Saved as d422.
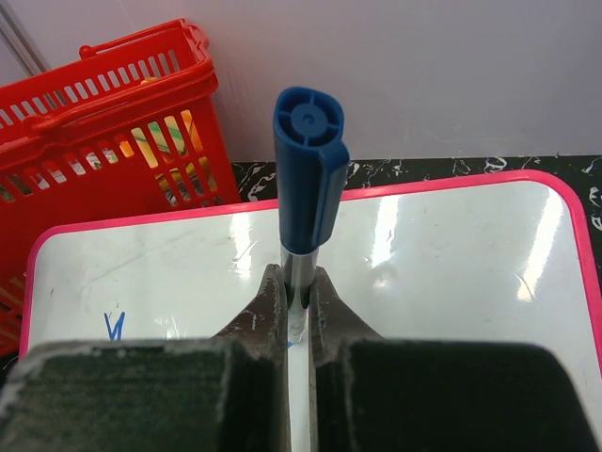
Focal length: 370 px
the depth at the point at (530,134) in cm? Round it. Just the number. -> 48
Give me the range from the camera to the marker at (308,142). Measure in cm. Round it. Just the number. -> 6
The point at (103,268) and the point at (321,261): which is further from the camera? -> point at (103,268)
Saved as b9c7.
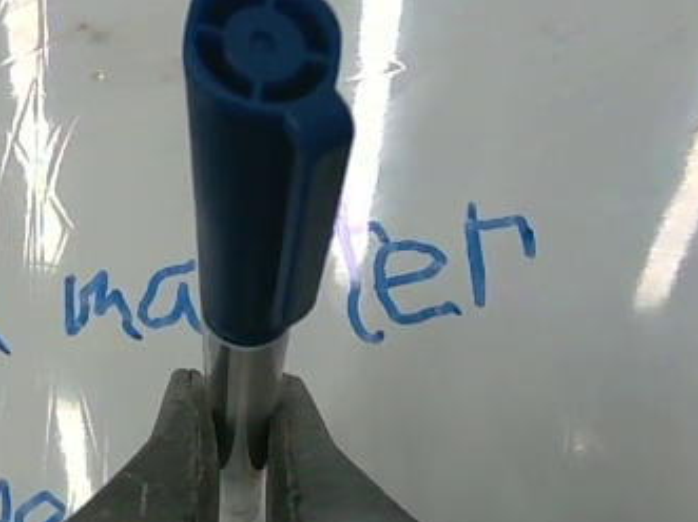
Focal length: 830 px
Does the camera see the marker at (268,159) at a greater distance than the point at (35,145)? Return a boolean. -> false
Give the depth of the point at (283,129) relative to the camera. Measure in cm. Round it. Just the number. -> 6
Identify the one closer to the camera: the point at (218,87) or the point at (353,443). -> point at (218,87)
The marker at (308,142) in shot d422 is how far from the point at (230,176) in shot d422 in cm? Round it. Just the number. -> 35
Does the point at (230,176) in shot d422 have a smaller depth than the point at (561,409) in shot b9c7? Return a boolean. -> false
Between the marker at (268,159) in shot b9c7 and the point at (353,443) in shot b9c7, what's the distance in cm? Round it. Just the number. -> 14
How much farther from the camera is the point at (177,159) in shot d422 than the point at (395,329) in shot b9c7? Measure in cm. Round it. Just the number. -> 16
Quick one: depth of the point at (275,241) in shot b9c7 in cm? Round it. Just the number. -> 8
